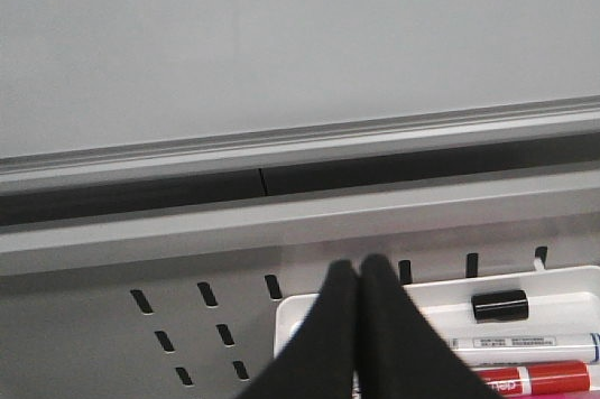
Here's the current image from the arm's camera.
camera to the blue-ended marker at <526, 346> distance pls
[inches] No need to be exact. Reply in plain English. From the lens, the blue-ended marker at <526, 346> is about 12 inches away.
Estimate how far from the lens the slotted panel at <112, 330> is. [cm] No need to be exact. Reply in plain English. The camera sees the slotted panel at <112, 330> at a depth of 36 centimetres.
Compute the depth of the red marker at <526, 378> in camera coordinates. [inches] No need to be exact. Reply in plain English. In camera coordinates, the red marker at <526, 378> has a depth of 11 inches.
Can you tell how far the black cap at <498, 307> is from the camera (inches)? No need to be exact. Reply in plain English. The camera sees the black cap at <498, 307> at a depth of 13 inches.
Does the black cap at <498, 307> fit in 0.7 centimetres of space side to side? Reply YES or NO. NO
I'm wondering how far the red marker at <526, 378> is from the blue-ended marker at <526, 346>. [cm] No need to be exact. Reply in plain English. The distance from the blue-ended marker at <526, 346> to the red marker at <526, 378> is 2 centimetres.
